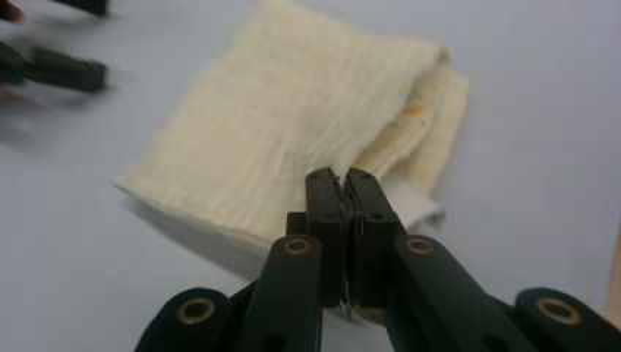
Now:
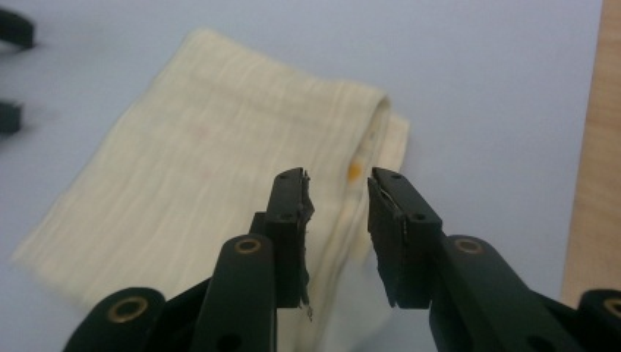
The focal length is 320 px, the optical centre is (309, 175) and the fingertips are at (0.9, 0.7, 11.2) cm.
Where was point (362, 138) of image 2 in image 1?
[422, 87]
